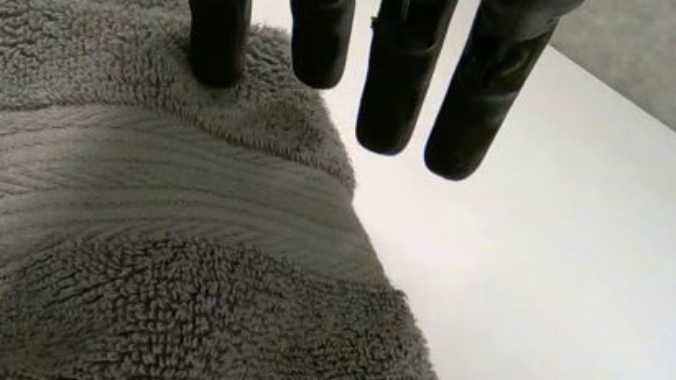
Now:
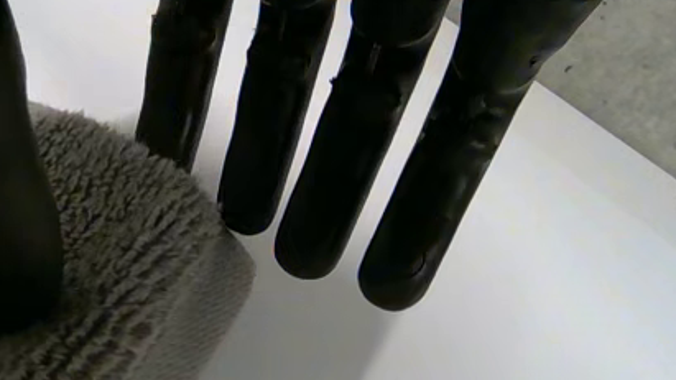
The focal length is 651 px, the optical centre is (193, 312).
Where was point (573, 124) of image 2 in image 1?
out of view
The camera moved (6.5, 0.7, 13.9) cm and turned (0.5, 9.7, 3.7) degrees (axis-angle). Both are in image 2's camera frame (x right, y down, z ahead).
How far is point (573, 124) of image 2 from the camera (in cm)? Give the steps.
Same point in image 1: out of view, so can't triangulate
Depth ≈ 43.0 cm
